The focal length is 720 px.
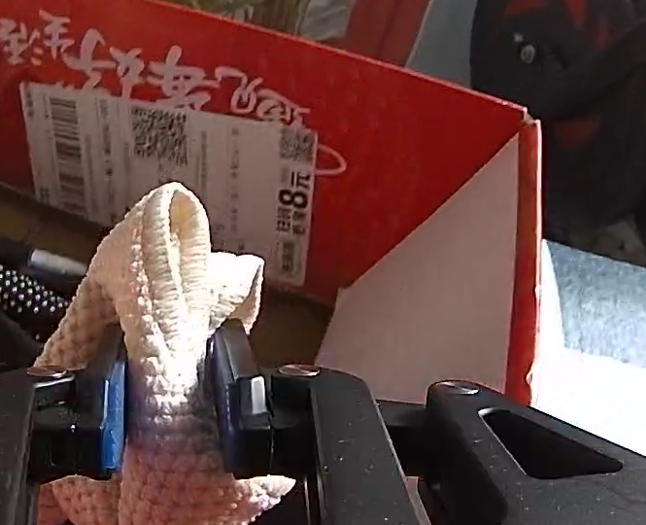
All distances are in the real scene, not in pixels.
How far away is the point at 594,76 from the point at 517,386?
0.87 meters

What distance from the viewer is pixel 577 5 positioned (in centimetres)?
93.5

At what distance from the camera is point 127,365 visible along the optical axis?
123 millimetres

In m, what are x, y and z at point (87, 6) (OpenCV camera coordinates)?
(-0.088, -0.098, 0.255)

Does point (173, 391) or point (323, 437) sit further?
point (173, 391)

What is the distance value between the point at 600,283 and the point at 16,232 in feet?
1.04

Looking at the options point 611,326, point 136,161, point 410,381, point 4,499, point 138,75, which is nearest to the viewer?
point 4,499

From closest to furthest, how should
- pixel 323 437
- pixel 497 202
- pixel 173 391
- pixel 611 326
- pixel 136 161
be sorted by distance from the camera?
pixel 323 437
pixel 173 391
pixel 497 202
pixel 136 161
pixel 611 326

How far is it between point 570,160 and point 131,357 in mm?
987

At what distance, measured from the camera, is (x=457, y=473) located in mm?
84

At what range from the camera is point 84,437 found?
0.09m

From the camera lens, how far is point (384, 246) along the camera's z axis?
292 millimetres

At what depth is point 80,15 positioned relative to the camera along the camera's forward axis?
257 mm

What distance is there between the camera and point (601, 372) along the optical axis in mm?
348

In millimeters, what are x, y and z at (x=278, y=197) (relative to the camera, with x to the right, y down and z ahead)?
(-18, -26, 289)

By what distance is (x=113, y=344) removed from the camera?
0.12 meters

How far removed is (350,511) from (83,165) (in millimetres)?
266

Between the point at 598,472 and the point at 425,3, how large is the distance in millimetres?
854

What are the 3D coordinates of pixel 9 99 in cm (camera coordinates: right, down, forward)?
(-13.6, -7.0, 29.0)

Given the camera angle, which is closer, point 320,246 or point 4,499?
point 4,499

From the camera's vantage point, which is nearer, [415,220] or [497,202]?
[497,202]

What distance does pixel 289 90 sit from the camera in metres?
0.26

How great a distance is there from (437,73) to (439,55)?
35 millimetres
